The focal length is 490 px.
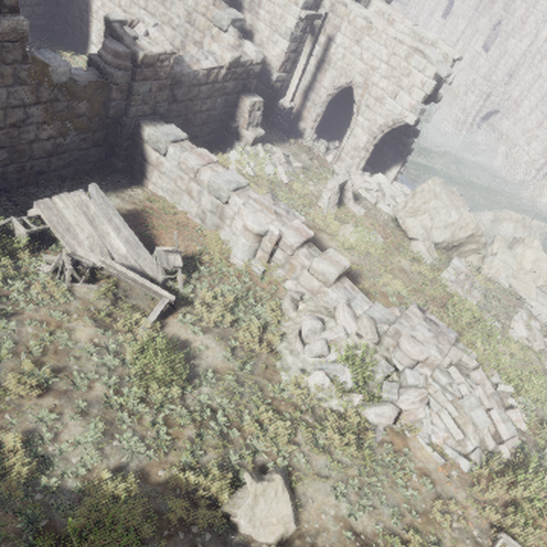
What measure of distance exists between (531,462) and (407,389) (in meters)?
2.85

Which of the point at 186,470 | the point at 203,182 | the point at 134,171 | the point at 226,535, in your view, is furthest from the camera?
the point at 134,171

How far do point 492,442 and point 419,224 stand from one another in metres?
8.13

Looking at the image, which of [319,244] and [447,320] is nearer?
[447,320]

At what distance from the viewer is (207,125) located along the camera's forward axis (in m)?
16.8

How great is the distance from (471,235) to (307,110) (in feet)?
29.7

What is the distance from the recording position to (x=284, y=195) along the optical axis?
16.4m

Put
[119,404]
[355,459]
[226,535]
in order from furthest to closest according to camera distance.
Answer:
1. [355,459]
2. [119,404]
3. [226,535]

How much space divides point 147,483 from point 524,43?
48362mm

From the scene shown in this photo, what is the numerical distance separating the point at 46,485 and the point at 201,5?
50.9ft

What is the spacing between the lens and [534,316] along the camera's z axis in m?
16.3

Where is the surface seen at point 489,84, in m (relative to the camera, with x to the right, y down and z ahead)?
(18.18, -15.76, 42.52)

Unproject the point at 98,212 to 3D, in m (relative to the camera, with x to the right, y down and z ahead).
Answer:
(-3.96, -1.34, 11.03)

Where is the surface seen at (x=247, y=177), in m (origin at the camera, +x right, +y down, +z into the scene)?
(-0.88, -3.15, 16.52)

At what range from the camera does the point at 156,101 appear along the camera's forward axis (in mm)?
13597

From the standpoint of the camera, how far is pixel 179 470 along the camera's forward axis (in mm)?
7657

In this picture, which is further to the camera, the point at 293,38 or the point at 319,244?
the point at 293,38

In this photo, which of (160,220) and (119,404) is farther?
(160,220)

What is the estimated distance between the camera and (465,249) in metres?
18.2

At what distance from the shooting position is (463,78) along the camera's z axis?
161 feet

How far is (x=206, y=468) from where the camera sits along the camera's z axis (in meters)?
7.83

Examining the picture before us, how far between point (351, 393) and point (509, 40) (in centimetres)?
4581

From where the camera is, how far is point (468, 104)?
1721 inches
